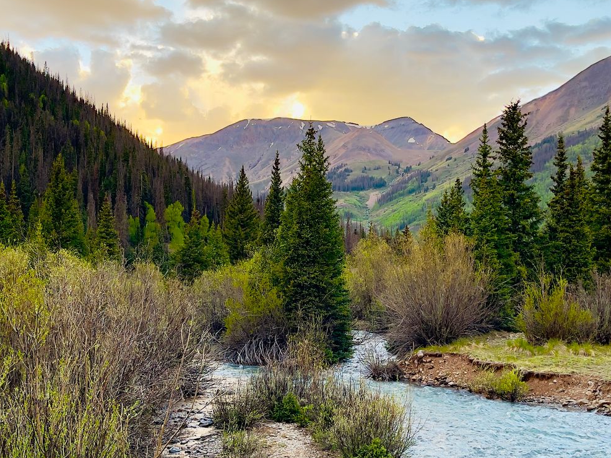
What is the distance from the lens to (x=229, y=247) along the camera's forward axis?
58.0 m

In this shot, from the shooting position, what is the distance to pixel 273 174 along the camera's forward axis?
2060 inches

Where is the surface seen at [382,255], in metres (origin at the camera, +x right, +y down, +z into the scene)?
(5.58, 2.02, 41.76)

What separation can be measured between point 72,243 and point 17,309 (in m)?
59.7

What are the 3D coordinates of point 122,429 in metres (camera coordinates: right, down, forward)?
(-1.93, 2.13, 6.14)

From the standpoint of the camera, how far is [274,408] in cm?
1460

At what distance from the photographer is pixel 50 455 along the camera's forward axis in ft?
16.2

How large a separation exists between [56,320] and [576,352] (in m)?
19.9

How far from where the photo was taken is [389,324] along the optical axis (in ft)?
91.6

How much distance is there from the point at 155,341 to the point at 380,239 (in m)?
39.3

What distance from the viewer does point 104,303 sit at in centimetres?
1118

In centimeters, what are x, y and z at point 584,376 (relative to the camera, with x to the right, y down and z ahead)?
(890, 473, 1789)

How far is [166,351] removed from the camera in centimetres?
1353

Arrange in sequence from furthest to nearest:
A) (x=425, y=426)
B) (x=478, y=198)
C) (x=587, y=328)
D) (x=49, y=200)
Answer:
(x=49, y=200) > (x=478, y=198) > (x=587, y=328) > (x=425, y=426)

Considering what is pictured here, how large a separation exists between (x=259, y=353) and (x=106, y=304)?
44.8 feet

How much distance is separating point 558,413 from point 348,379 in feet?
24.3

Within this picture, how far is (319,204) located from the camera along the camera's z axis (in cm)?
2688

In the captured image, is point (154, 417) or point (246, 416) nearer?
point (154, 417)

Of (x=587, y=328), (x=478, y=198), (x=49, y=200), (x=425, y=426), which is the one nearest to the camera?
(x=425, y=426)

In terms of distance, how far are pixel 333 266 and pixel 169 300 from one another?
11189mm

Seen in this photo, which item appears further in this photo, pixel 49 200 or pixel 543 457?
pixel 49 200

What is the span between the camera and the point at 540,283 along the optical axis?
2649 centimetres

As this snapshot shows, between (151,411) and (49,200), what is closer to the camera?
(151,411)
